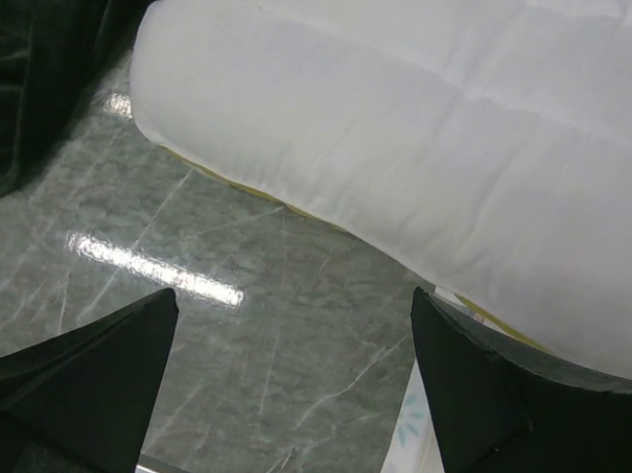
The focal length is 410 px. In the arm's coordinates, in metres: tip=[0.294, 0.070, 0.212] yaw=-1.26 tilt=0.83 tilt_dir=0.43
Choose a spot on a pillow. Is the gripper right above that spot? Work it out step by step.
Pillow: at (432, 136)
Where the gripper would land: (335, 256)
Offset right in the picture ≈ 0.062 m
Offset up in the picture ≈ 0.075 m
Picture right, in the arm's axes = (cos(yaw), sin(yaw)) = (cos(-1.26), sin(-1.26)) = (0.306, -0.952)
Picture up, in the arm's axes = (-sin(yaw), cos(yaw)) = (0.952, 0.306)
Move = offset right × picture right + offset up × picture up = 0.062 × (0.306, -0.952) + 0.075 × (0.952, 0.306) = (0.090, -0.036) m
Goal = tip + move = (0.294, 0.070) + (0.090, -0.036) = (0.384, 0.034) m
Length of the move = √(0.090² + (-0.036)²) = 0.097 m
Lined up (within 0.02 m)? 0.097 ≥ 0.02, so no
